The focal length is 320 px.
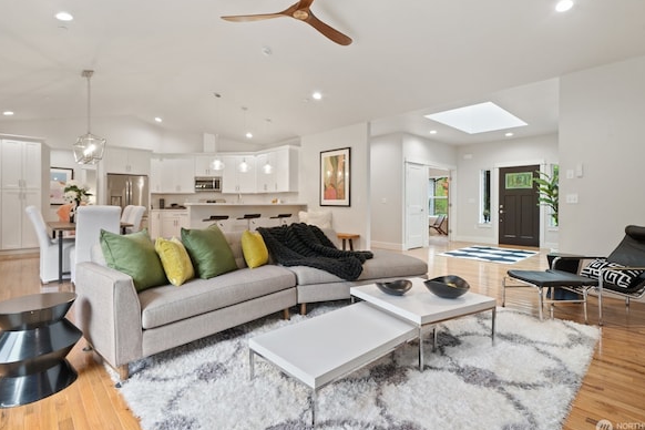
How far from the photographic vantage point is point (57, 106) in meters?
6.23

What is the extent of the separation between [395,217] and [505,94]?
3407mm

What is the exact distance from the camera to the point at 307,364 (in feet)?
4.99

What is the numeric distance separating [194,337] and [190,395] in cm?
48

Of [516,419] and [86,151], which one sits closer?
[516,419]

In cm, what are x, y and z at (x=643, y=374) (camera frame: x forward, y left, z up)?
(202, -202, -100)

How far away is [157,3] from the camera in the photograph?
10.8 ft

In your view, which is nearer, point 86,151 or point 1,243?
point 86,151

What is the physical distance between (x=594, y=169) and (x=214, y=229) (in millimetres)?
4346

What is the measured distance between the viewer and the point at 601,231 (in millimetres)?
3769

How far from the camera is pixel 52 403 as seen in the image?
5.67 feet

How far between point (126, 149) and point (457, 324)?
8.05 meters

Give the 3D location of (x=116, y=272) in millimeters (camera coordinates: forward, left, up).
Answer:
(2091, 1336, -370)

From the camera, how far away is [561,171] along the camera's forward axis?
13.3 ft

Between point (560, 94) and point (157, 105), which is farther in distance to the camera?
point (157, 105)

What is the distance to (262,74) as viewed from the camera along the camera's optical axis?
499 cm

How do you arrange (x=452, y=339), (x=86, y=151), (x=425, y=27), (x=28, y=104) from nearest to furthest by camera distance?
(x=452, y=339) → (x=425, y=27) → (x=86, y=151) → (x=28, y=104)

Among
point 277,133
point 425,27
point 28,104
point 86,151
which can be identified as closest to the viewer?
point 425,27

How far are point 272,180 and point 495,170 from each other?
5.75 m

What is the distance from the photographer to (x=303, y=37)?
3.93m

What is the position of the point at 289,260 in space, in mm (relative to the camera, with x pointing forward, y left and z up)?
(3144, 320, -448)

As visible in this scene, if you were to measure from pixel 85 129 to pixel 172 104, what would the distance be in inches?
88.6

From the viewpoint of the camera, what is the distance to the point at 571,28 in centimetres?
316
